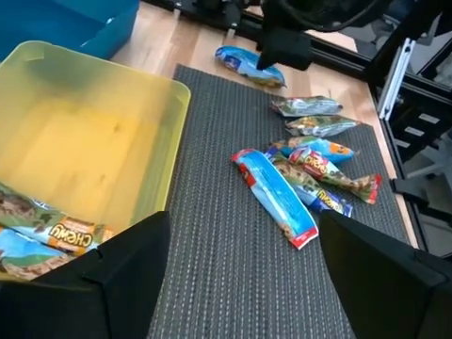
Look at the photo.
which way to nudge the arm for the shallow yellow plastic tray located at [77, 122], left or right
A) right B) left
B
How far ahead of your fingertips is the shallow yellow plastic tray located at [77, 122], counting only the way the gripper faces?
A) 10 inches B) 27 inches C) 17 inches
A
